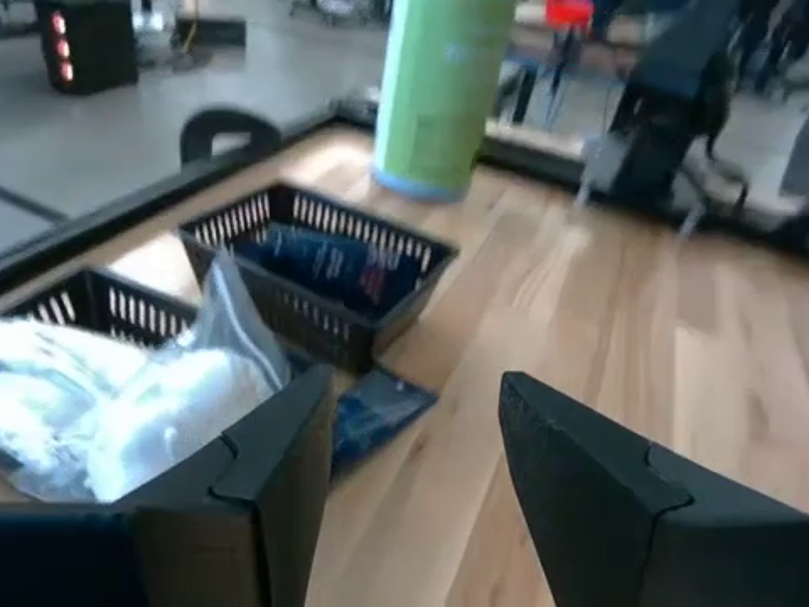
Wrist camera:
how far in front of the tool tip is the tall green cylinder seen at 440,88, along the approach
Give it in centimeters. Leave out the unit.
41.9
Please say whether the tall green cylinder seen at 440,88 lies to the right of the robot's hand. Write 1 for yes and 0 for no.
1
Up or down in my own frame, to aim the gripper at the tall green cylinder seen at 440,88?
up
